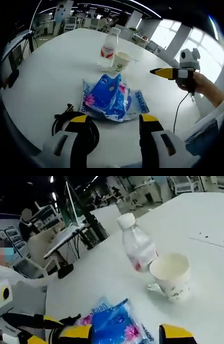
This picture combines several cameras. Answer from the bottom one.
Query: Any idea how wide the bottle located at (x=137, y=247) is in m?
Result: 0.050
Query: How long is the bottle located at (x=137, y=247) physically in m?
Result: 0.103
